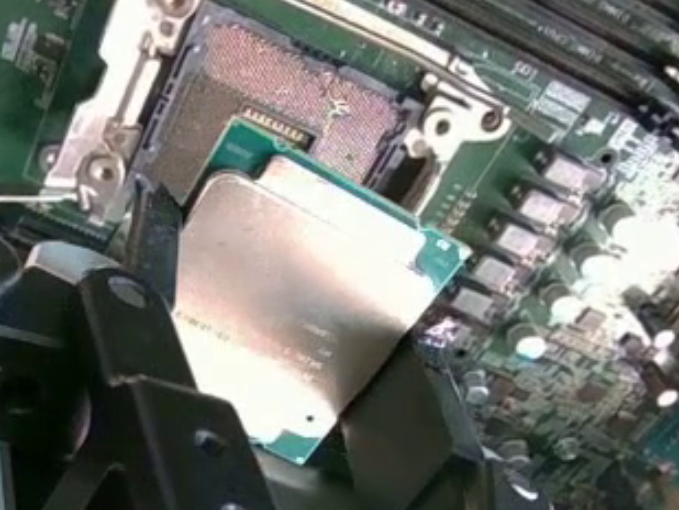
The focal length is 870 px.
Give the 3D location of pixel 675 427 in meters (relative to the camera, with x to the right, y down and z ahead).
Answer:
(0.101, 0.053, 0.276)

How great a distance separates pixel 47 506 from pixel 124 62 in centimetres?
13.1

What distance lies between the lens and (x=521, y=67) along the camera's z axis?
0.725ft

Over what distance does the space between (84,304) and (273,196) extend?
0.04 metres

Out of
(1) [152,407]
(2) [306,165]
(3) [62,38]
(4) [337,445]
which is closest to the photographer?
(1) [152,407]

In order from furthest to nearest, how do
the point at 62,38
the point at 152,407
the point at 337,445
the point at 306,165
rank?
the point at 337,445, the point at 62,38, the point at 306,165, the point at 152,407

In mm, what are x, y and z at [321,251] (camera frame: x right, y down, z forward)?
(-3, 0, 143)

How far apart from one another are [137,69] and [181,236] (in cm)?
8.1

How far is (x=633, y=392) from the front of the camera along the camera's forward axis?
0.893 ft

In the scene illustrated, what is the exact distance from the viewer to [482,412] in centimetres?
27.1

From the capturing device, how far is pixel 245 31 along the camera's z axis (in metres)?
0.21

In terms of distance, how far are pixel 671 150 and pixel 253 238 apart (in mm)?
137

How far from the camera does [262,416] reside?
0.513ft

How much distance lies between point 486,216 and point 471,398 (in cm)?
5.4

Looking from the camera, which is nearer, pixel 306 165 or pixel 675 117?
pixel 306 165

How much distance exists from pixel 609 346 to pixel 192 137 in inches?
5.30

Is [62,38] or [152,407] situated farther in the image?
[62,38]

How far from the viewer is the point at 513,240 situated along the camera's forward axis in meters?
0.24

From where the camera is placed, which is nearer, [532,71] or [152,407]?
[152,407]

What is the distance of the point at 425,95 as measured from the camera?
8.74 inches

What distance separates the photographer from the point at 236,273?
0.14 meters

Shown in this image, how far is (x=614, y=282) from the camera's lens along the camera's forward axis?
252 mm

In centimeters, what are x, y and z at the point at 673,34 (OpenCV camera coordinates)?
(7.4, -4.9, 21.6)
